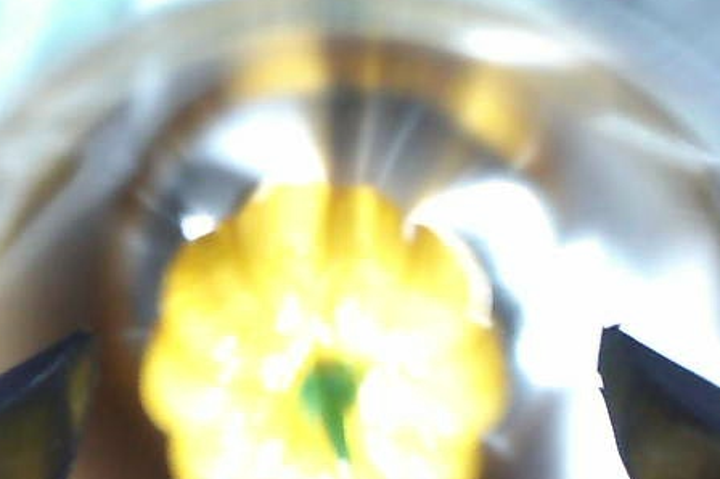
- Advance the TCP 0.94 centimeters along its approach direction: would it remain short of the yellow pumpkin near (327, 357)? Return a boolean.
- true
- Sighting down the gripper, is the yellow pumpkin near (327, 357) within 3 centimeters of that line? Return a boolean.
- true
